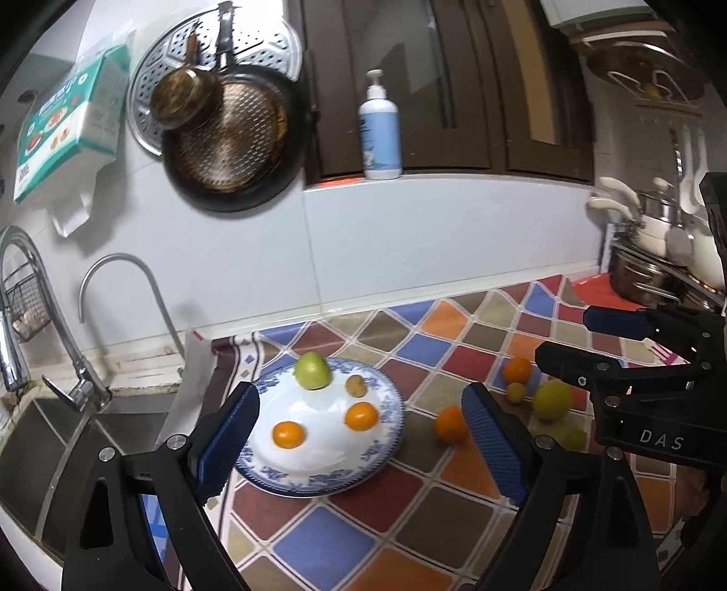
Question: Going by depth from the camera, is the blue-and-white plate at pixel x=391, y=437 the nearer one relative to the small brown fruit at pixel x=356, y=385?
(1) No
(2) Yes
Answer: 2

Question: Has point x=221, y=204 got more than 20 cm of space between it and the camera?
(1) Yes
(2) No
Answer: 1

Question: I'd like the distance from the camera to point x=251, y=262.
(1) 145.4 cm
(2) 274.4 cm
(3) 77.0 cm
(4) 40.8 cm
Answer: 4

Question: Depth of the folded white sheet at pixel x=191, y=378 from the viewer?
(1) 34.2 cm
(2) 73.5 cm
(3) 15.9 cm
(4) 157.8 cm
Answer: 1

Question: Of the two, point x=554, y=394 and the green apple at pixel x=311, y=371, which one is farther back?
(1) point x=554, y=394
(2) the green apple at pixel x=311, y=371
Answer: 2

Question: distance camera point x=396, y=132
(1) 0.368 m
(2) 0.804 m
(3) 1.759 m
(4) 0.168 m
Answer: 1

